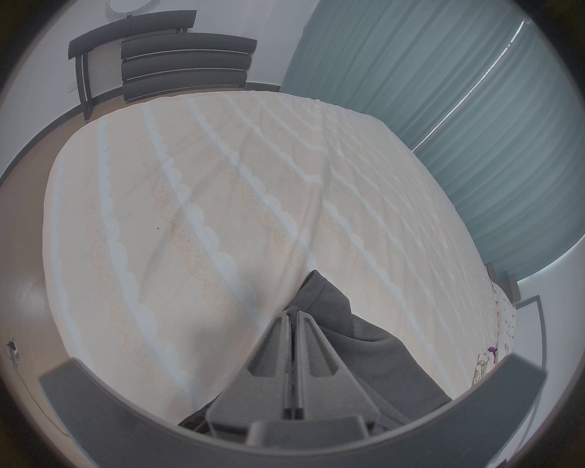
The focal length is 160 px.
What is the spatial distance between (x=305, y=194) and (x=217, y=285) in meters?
0.15

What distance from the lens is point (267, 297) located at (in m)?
0.13

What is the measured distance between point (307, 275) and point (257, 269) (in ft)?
0.16

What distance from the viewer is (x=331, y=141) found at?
311 millimetres

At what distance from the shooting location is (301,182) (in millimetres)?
208

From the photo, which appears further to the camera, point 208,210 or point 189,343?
point 208,210

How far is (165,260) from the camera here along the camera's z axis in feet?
0.35

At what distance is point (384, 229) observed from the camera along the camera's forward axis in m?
0.23

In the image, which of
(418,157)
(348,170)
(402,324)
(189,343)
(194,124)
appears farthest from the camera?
(418,157)

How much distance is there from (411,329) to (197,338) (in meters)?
0.26

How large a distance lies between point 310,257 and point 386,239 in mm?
146

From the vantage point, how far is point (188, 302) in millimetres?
101

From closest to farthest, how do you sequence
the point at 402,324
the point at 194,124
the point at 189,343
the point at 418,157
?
1. the point at 189,343
2. the point at 402,324
3. the point at 194,124
4. the point at 418,157

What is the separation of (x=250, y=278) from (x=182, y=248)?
0.06 meters

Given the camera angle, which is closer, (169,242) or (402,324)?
(169,242)

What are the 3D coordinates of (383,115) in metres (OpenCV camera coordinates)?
(0.799, -1.039, 1.052)

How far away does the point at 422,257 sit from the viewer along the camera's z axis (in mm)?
253

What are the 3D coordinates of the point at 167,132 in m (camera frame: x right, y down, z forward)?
(-0.174, -0.142, 0.161)

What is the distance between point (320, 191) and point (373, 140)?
457 millimetres

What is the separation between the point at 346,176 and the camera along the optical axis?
0.859ft

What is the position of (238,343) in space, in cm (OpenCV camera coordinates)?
(-4.0, 8.3, 10.2)

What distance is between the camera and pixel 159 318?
8.6 centimetres

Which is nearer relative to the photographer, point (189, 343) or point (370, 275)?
point (189, 343)
